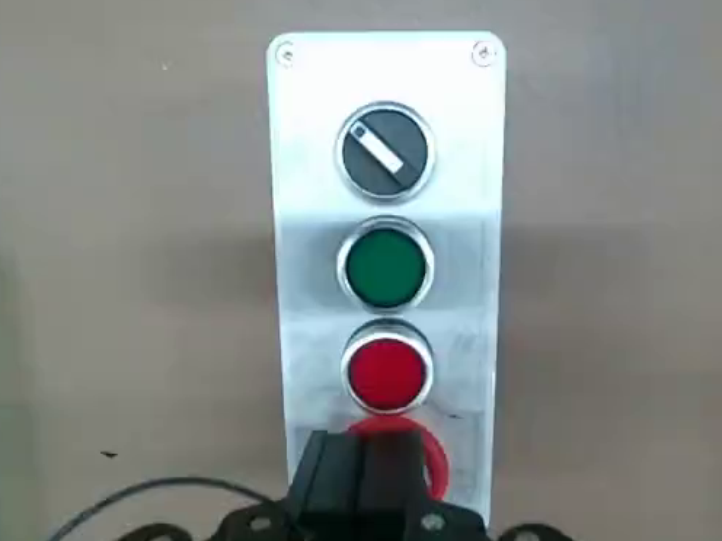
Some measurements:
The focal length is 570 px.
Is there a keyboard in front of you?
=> No, there isn't.
What is the distance between the camera and the button box located at 440,191?
=> 17.0 centimeters.
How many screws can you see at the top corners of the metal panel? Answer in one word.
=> Two
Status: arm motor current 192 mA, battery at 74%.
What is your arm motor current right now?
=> My arm motor current is 192 mA.
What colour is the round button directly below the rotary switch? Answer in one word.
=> Green
